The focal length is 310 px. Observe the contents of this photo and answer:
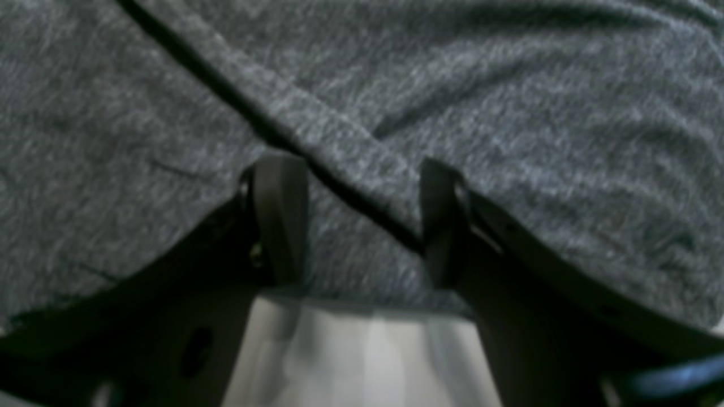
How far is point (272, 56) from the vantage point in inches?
5.29

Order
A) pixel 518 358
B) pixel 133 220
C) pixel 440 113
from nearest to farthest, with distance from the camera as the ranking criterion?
1. pixel 518 358
2. pixel 133 220
3. pixel 440 113

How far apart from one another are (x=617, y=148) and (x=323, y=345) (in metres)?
0.164

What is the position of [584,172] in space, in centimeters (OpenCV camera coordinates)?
(10.4, -1.5, 14.5)

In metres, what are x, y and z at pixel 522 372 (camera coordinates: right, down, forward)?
(0.036, 0.038, 0.069)

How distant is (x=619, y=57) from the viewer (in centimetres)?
15.6

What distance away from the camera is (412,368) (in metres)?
0.128

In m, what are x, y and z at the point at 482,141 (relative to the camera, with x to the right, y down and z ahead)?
(0.055, -0.028, 0.141)

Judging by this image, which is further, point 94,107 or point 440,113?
point 440,113

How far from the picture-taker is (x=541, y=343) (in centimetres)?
6.3

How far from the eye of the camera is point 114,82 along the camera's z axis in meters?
0.111

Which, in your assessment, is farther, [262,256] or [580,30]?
[580,30]

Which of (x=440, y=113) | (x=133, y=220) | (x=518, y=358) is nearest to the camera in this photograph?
(x=518, y=358)

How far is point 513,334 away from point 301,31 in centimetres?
13.8

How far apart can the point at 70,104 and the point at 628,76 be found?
24.4 cm

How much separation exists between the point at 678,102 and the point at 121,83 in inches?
10.02

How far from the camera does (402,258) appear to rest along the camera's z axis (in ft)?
0.378

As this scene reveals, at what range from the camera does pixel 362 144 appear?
0.383 ft

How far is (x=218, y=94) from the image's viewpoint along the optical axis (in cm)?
11.6

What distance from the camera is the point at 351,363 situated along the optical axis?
0.409 ft

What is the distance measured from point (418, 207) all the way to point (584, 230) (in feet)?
0.286

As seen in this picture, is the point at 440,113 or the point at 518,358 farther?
the point at 440,113

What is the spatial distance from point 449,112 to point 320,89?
0.194 feet
